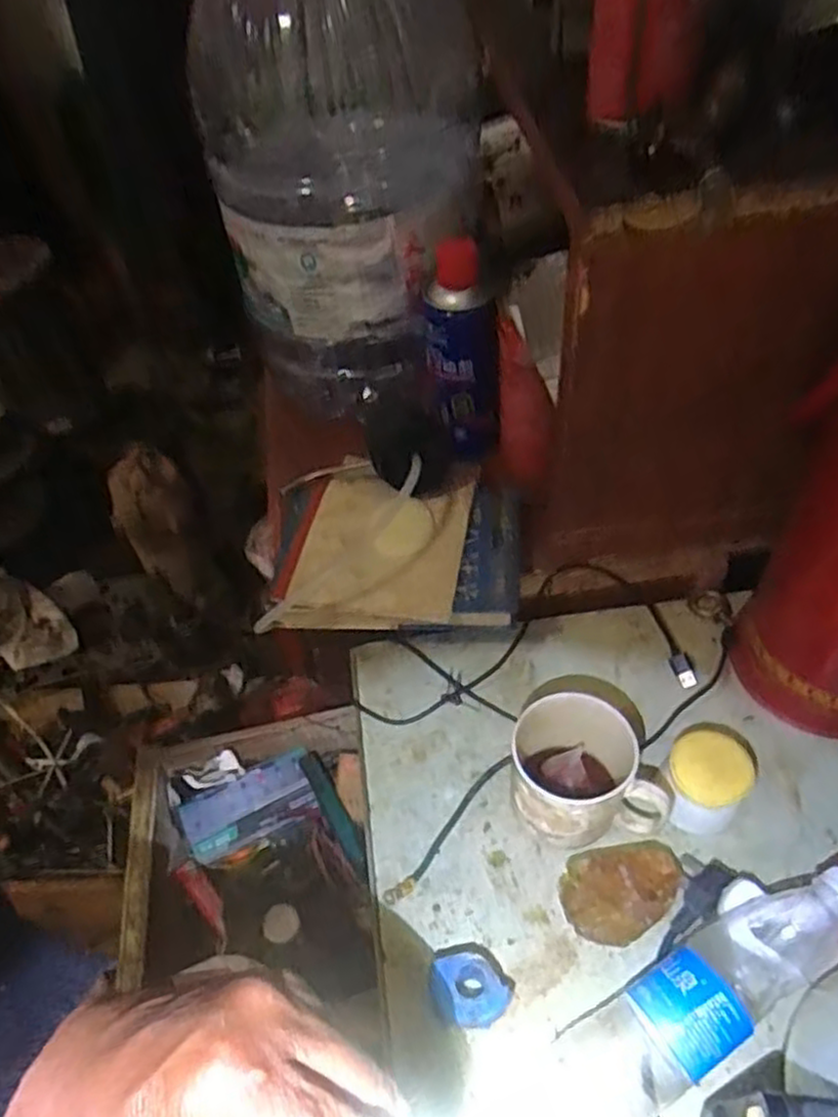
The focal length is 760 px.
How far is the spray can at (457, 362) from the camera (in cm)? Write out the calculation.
Edge pixels: (461, 236), (465, 461)
Real size ~ 20.6 cm
Apparent size = sqrt((465 - 461)**2 + (461 - 236)**2) = 225 px
Distance = focal length * real size / apparent size = 760 * 20.6 / 225 = 69.6 cm
